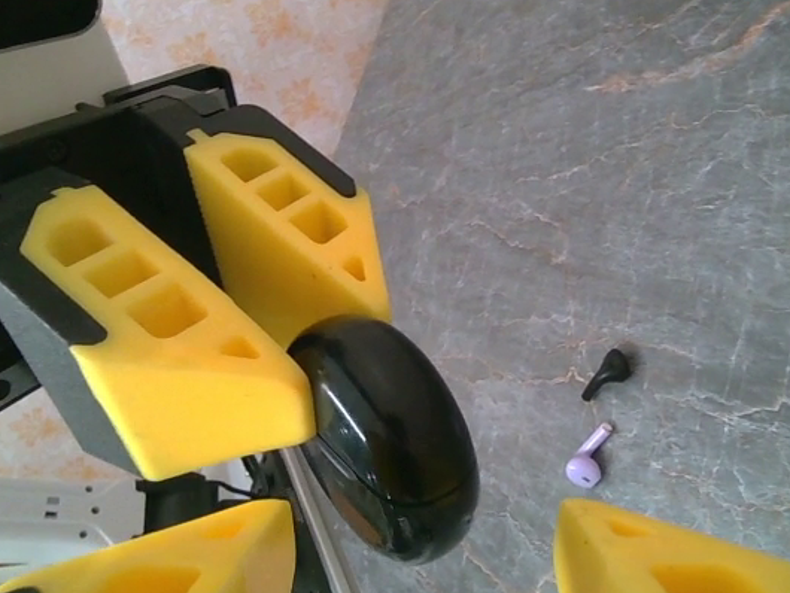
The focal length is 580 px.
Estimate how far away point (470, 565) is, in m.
0.35
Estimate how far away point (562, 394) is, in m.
0.31
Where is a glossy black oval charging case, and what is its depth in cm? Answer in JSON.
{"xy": [391, 453], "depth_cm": 9.3}
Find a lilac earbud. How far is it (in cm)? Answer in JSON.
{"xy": [583, 471], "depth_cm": 28.0}
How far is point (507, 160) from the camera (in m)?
0.39
